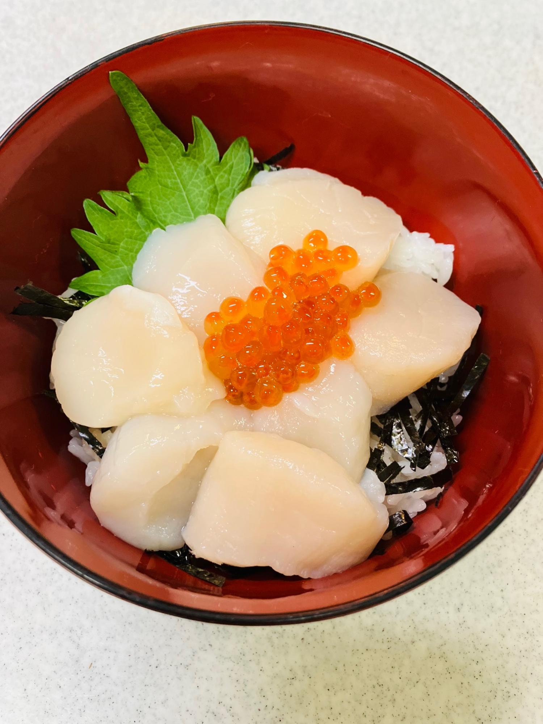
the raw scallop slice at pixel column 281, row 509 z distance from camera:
15.7 centimetres
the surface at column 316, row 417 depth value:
16.5 centimetres
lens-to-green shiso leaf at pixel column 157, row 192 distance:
18.9 centimetres
